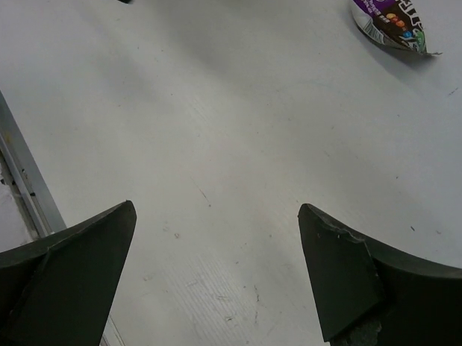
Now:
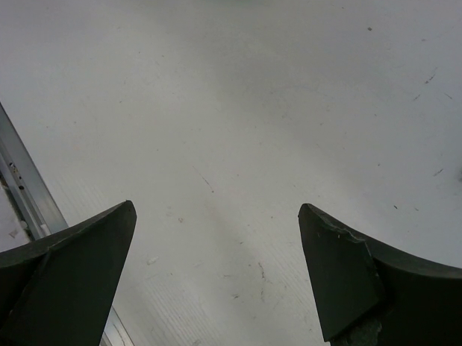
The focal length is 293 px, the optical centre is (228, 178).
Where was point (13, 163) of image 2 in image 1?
[24, 170]
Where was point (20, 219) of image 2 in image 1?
[30, 229]
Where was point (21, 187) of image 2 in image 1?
[32, 194]
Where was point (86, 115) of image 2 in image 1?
[87, 120]
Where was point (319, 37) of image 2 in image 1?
[338, 18]
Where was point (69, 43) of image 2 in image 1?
[70, 40]
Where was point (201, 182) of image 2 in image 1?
[199, 195]
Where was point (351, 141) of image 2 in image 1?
[366, 148]
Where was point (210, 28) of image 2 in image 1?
[214, 14]
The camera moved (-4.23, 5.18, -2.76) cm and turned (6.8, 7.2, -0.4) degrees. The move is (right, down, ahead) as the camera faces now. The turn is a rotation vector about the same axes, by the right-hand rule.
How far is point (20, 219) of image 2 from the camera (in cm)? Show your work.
In image 1: (30, 229)
Lens distortion: small
Corrected for the turn = (30, 229) rotated by (-6.8, -7.2, 0.4) degrees = (-37, 271)
Shift in x = -37 - 20 = -57 px
Pixels from centre = -37 - 228 = -265 px
Depth = (focal length * move right - pixels from centre * move ahead) / shift = (293 * (-4.23) - (-265) * (-2.76)) / (-57) = (-1239.39 - 731.4) / (-57) = -1970.79 / (-57) = 34.6 cm
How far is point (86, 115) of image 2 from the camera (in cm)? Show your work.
In image 1: (87, 120)
Lens distortion: small
Corrected for the turn = (87, 120) rotated by (-6.8, -7.2, 0.4) degrees = (42, 151)
Shift in x = 42 - 86 = -44 px
Pixels from centre = 42 - 228 = -186 px
Depth = (focal length * move right - pixels from centre * move ahead) / shift = (293 * (-4.23) - (-186) * (-2.76)) / (-44) = (-1239.39 - 513.36) / (-44) = -1752.75 / (-44) = 39.8 cm
